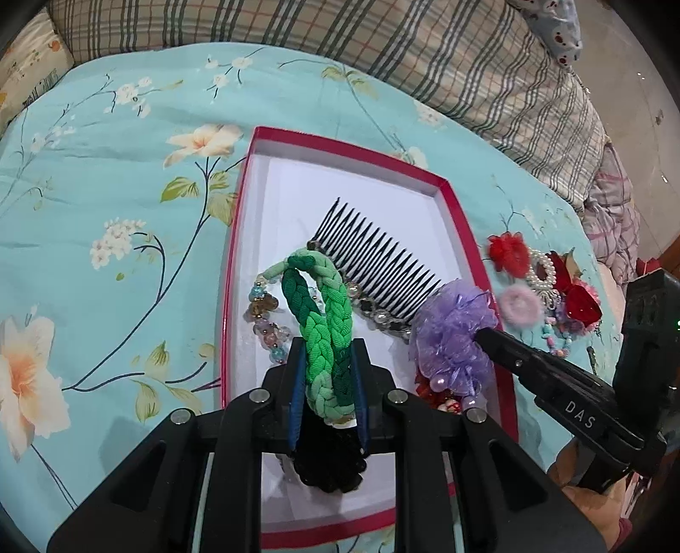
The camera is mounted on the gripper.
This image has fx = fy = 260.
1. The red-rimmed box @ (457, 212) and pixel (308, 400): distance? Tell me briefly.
~234 mm
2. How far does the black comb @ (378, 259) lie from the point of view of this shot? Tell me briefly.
172 mm or so.
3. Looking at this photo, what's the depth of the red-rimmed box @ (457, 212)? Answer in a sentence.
It's 244 mm away.
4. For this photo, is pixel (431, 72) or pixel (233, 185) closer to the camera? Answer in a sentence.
It looks like pixel (233, 185) is nearer.
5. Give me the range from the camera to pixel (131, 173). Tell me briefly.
About 158 mm.
